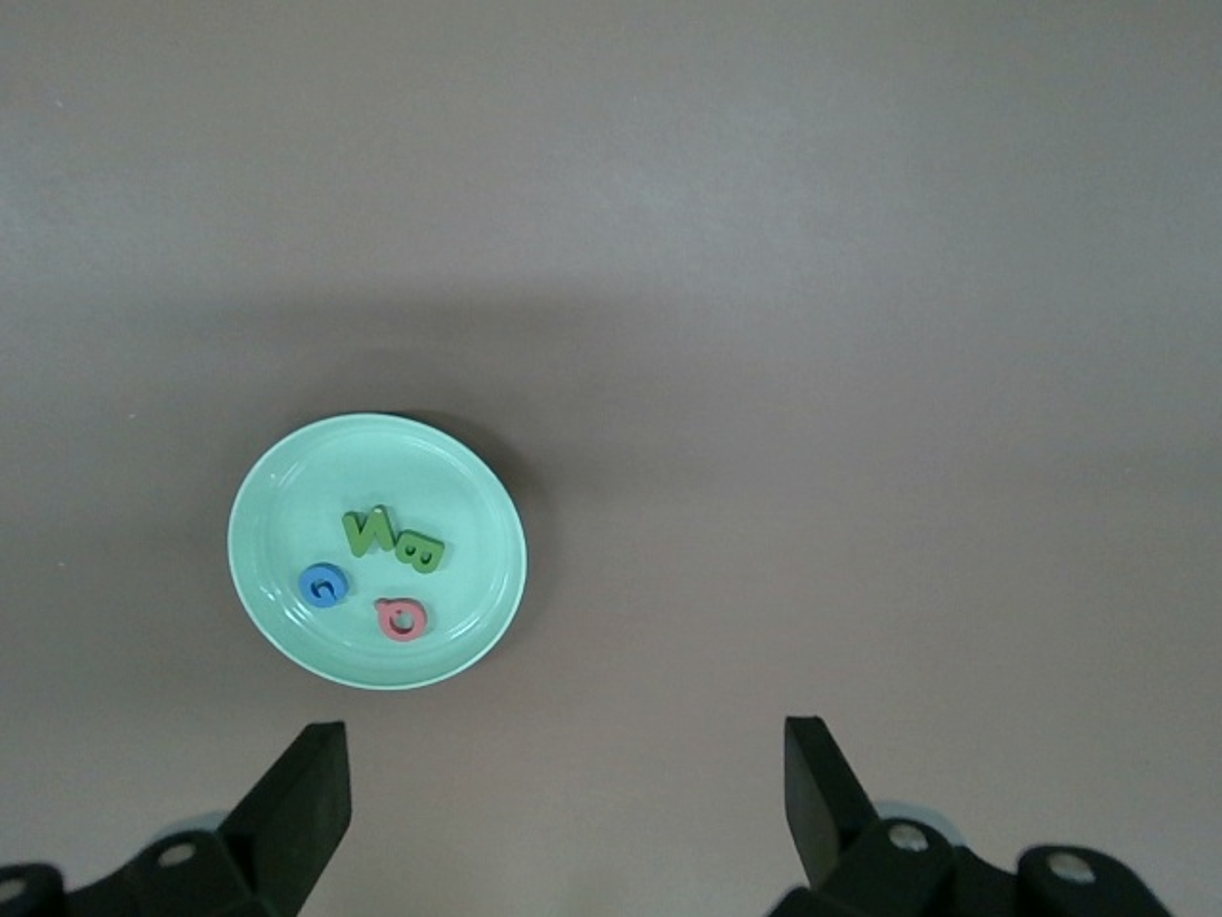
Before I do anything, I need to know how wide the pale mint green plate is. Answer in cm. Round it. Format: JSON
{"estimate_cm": 20}
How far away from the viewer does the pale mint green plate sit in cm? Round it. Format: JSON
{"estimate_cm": 50}
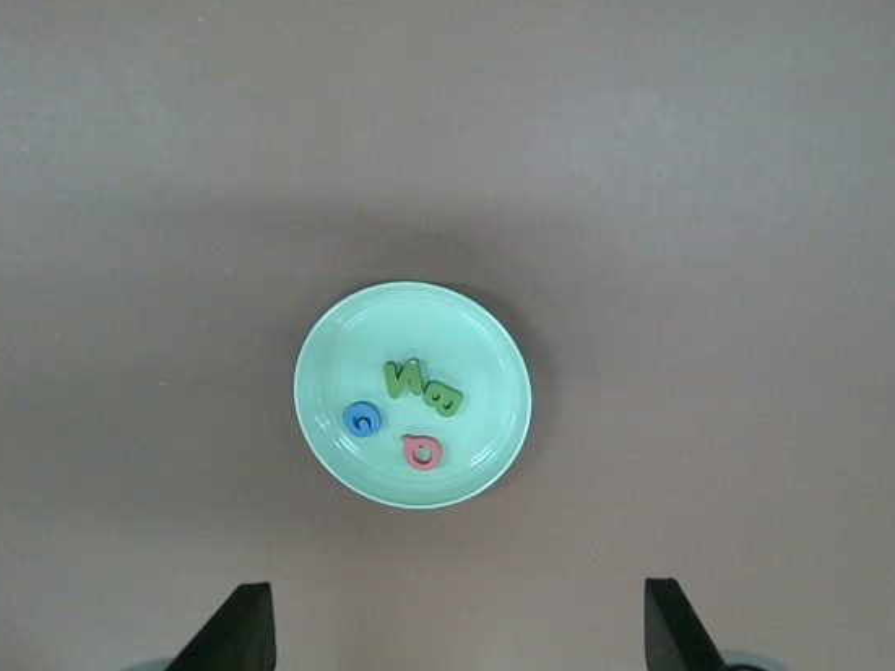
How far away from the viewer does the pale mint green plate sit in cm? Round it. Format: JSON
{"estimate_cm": 53}
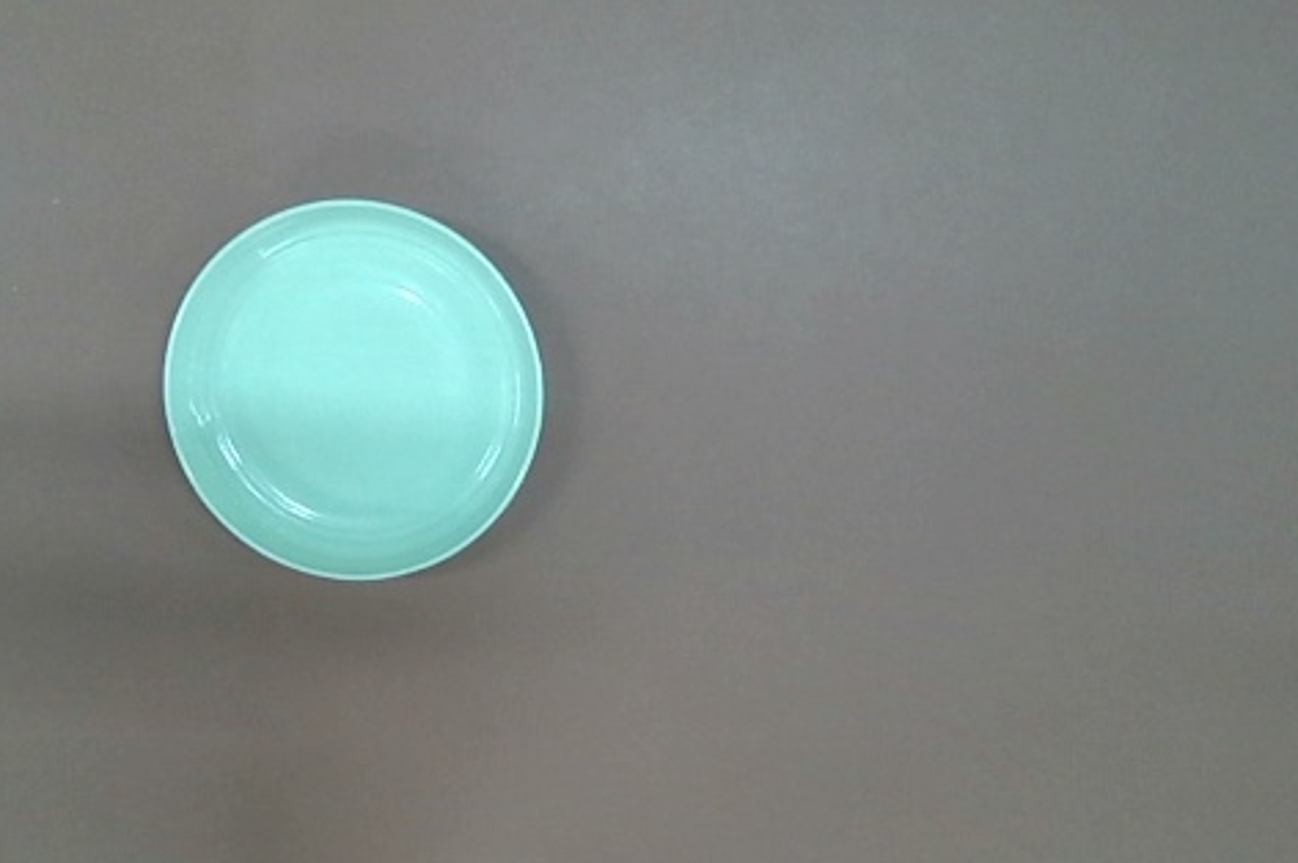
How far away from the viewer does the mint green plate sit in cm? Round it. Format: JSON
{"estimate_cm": 57}
